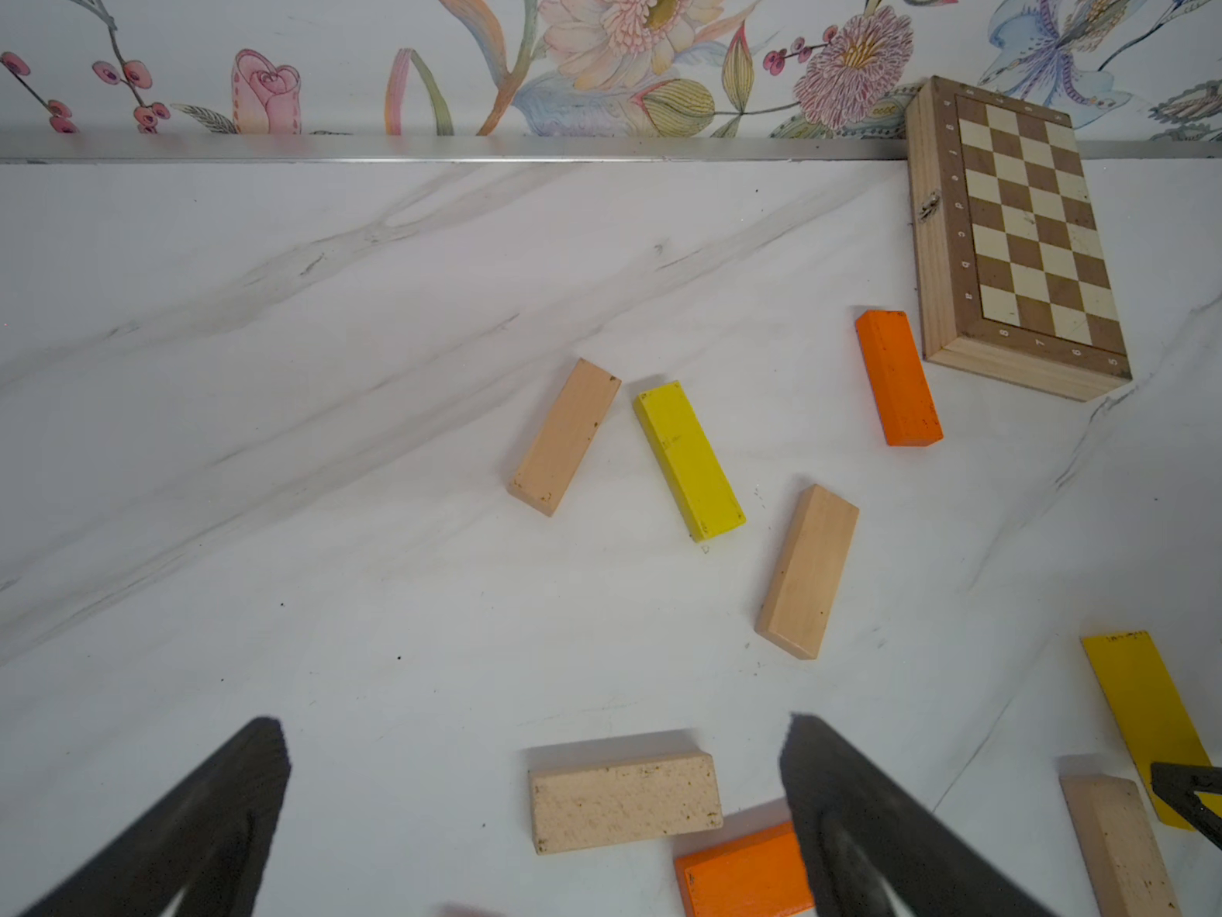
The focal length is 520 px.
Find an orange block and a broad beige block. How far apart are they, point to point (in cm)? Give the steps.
Orange block: pixel (893, 363), depth ≈ 34.2 cm
Broad beige block: pixel (640, 800), depth ≈ 24.2 cm
Offset in the image plane ≈ 27.7 cm
Depth offset = 34.2 − 24.2 = 10.0 cm
Total distance = √(offset in the image plane² + depth offset²) = √(27.7² + 10.0²) = 29.4 cm
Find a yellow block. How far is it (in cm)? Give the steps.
Position in the image: (671, 424)
Opposite edges: (652, 389), (722, 533)
Size in pixels = √((722 − 652)² + (533 − 389)²) = 160 px
Physical size ≈ 8.8 cm
Depth = focal length × physical size ÷ size in pixels = 520 × 8.8 ÷ 160 = 28.6 cm
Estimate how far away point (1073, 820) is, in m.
0.271
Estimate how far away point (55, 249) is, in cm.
31.7
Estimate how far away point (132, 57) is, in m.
0.337
